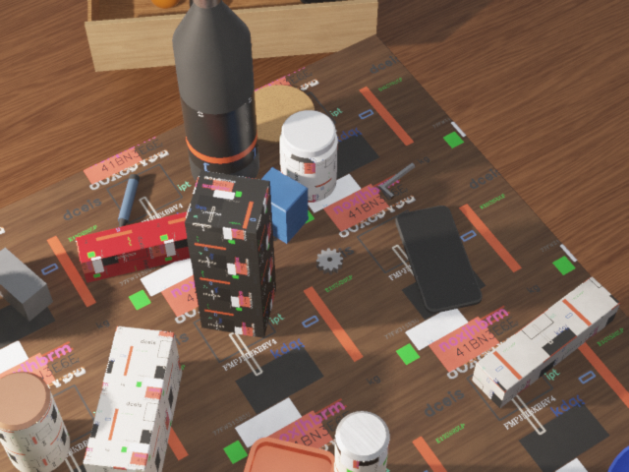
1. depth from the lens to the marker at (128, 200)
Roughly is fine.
The camera is 1.5 meters from the marker at (128, 200).
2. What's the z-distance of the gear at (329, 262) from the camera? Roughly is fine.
Roughly 1.4 meters from the viewpoint.
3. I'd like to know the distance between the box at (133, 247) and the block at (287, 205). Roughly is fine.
Just about 0.2 meters.
